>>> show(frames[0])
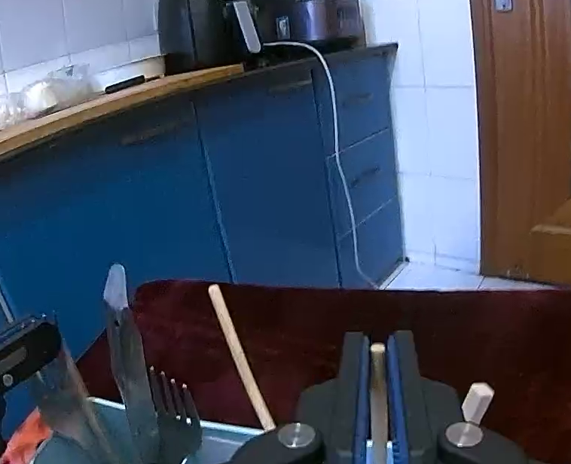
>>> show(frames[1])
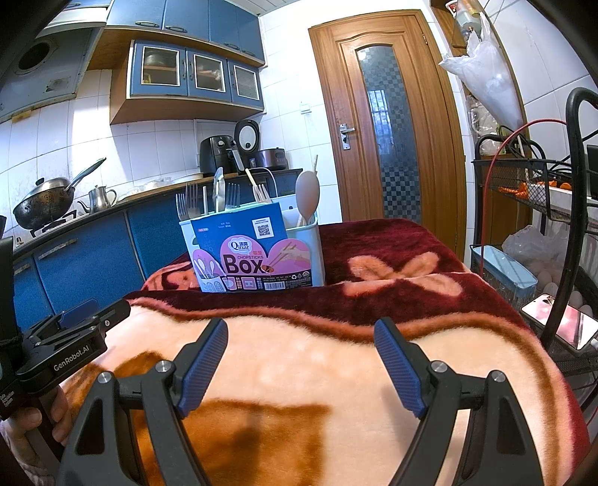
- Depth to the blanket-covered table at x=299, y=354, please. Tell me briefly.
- About 169 millimetres from the camera.
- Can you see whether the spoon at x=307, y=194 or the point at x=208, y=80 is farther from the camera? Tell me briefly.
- The point at x=208, y=80.
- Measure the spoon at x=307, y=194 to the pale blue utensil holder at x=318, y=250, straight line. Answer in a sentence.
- My estimate is 78 millimetres.
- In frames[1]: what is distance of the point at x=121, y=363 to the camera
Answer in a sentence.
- It's roughly 163 millimetres from the lens.
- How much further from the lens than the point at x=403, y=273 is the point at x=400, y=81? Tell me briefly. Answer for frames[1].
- Just about 784 millimetres.
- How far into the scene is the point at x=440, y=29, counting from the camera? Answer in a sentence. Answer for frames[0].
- It's roughly 1225 millimetres from the lens.
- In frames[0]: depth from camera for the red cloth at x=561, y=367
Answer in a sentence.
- Its depth is about 295 millimetres.
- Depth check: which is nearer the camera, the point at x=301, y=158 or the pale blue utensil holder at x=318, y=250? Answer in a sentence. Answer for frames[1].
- I'd say the pale blue utensil holder at x=318, y=250.
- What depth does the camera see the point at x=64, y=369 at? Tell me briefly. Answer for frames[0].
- Approximately 200 millimetres.
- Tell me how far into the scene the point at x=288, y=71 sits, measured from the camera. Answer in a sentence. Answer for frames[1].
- The camera is 1384 millimetres from the point at x=288, y=71.
